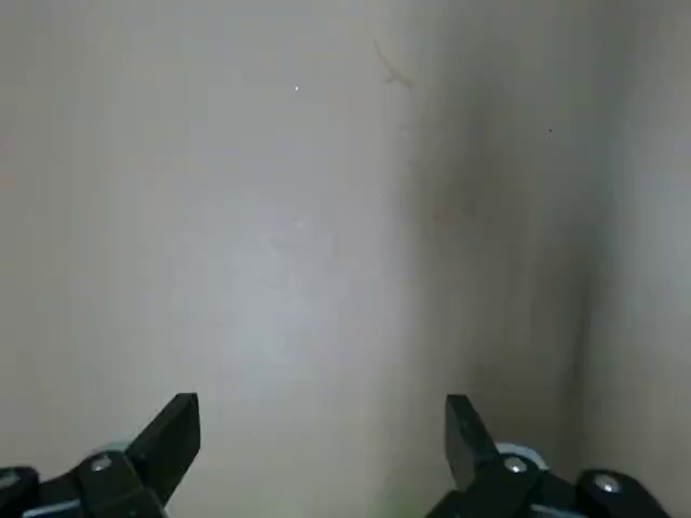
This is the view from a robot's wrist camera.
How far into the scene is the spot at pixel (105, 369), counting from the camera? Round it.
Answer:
approx. 62 cm
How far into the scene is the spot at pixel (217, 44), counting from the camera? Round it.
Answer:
approx. 53 cm
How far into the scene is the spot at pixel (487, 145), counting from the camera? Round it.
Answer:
approx. 54 cm
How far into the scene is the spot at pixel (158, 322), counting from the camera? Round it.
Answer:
approx. 60 cm
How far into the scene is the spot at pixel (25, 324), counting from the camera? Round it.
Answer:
approx. 61 cm
